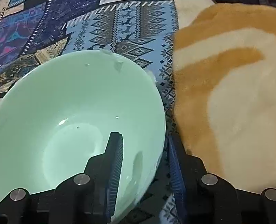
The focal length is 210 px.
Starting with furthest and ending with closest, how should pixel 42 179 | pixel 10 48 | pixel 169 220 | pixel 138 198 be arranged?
pixel 10 48, pixel 42 179, pixel 169 220, pixel 138 198

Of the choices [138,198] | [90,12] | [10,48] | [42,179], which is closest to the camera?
[138,198]

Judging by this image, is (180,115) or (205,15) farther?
(205,15)

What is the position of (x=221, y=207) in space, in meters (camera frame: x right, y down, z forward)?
(0.029, 0.034, 0.065)

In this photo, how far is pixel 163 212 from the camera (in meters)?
0.127

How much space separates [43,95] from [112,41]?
148mm

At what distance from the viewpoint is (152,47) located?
0.599 feet

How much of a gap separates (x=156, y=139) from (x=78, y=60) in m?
0.096

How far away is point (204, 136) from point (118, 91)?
0.073m

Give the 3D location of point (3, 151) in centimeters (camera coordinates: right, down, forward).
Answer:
(-11.5, 3.7, 15.3)

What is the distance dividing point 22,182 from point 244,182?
0.168 m

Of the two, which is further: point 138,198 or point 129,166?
point 129,166

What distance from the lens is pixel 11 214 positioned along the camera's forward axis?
2.34 inches

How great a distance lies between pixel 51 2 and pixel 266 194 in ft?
1.907

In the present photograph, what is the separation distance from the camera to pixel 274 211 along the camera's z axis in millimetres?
58

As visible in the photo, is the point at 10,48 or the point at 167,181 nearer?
the point at 167,181

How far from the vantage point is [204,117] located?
0.144m

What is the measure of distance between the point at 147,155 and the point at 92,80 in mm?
81

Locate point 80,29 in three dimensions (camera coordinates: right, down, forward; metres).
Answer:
(-0.095, -0.133, 0.320)

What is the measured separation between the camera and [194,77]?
6.15 inches

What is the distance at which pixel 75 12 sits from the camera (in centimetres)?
35.2

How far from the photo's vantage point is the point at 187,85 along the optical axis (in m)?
0.159

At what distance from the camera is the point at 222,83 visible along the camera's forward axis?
0.142m
